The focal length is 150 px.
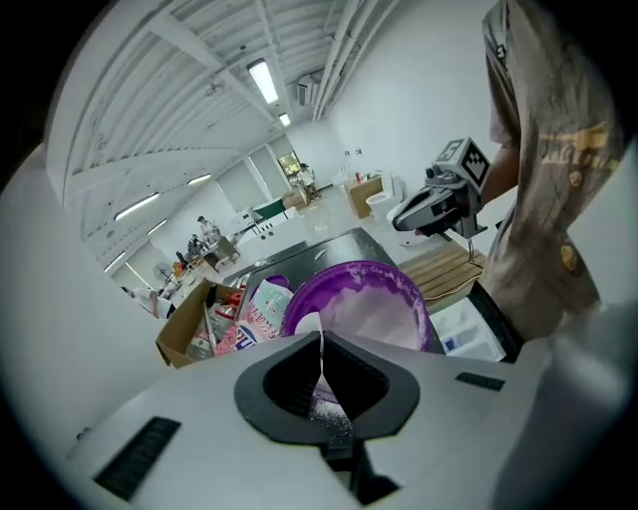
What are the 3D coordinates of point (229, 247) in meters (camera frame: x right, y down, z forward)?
(-2.602, -0.277, 4.009)

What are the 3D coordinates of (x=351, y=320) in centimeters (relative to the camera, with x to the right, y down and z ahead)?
(4.3, 8.4, 18.9)

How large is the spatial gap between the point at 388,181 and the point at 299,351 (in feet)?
8.97

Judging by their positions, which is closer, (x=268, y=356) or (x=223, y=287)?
(x=268, y=356)

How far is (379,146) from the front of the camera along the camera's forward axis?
2.22m

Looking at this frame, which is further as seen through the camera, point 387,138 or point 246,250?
point 246,250

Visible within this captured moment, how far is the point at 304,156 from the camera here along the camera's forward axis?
4.42 meters

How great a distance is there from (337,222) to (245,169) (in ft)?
13.02

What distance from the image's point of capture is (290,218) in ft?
9.41

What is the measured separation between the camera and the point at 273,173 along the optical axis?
4.75 meters

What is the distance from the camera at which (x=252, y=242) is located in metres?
3.14

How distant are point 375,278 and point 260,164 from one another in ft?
19.21

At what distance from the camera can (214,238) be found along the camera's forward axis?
12.508ft

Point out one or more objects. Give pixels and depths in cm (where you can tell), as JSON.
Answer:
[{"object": "spoon", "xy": [311, 324]}, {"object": "bowl", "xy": [375, 303], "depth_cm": 18.2}]

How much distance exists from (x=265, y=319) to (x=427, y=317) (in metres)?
0.33

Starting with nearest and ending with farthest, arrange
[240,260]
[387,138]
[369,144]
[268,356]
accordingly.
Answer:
1. [268,356]
2. [387,138]
3. [369,144]
4. [240,260]

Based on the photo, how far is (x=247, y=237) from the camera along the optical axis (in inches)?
125.31

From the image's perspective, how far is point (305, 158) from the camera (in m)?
4.46
